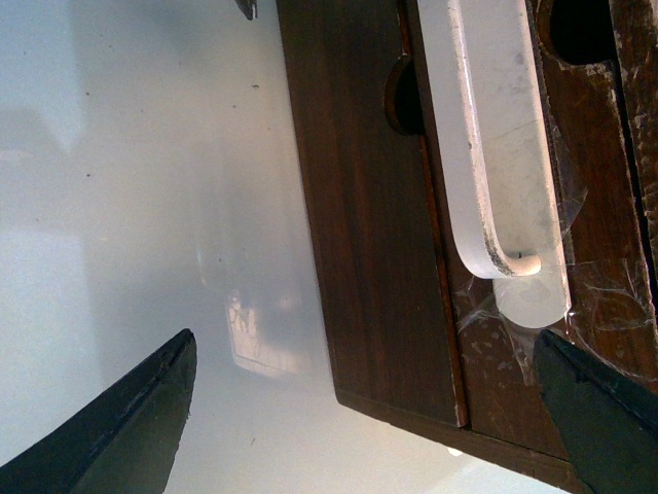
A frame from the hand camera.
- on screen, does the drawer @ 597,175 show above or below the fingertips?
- Above.
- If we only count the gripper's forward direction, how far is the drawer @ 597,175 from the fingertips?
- Approximately 5.4 cm.
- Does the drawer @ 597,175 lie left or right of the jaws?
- Right.
